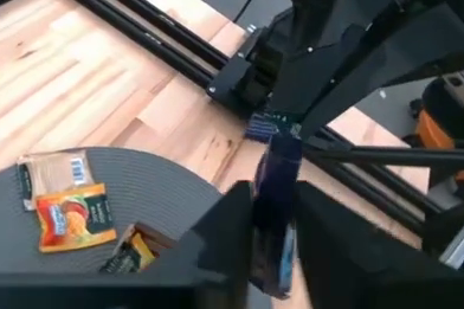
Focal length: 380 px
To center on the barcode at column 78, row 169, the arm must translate left.
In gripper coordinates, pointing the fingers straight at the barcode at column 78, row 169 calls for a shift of 19.5 centimeters left and 13.3 centimeters down.
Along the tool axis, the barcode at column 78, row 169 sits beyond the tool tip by 30.1 centimeters.
